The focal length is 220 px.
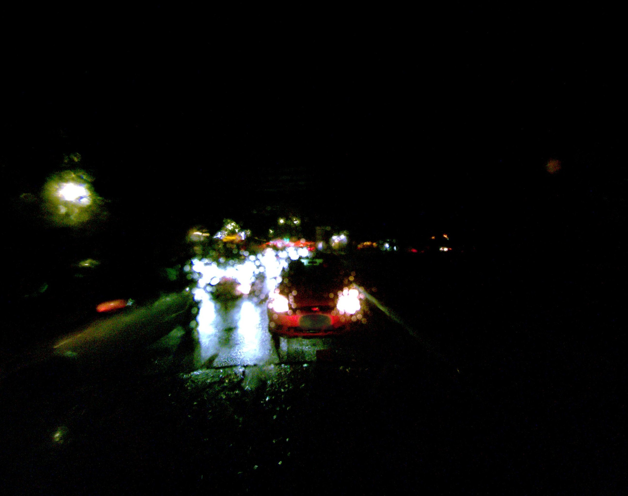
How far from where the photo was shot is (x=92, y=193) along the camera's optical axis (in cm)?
1319

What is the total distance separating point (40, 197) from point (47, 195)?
0.92 feet

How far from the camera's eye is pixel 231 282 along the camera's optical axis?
26.5 feet

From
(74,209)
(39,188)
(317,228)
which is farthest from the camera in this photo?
(317,228)

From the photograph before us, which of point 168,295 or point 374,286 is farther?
point 374,286

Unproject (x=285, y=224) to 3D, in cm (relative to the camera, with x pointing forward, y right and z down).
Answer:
(7935, -1086, -931)

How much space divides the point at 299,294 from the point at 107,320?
248 cm

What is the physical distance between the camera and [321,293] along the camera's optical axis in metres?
3.96

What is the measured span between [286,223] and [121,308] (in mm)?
78359

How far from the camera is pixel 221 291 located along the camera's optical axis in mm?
8071

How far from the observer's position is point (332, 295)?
3917 millimetres

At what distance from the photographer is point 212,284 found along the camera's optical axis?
26.2 ft

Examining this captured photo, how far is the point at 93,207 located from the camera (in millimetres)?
11967

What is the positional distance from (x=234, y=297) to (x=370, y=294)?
481cm

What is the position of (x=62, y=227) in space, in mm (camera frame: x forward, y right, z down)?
(10474, -12012, -1102)

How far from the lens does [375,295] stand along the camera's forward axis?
678 centimetres

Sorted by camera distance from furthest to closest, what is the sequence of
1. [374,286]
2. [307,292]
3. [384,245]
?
[384,245] > [374,286] > [307,292]

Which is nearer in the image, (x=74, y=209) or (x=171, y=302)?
(x=171, y=302)

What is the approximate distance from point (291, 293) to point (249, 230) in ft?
242

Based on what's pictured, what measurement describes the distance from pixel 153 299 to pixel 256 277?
5963mm

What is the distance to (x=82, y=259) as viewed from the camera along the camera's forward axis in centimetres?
1140

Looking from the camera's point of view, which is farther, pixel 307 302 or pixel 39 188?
pixel 39 188

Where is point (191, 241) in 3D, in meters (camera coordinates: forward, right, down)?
(21.66, -12.19, -0.85)
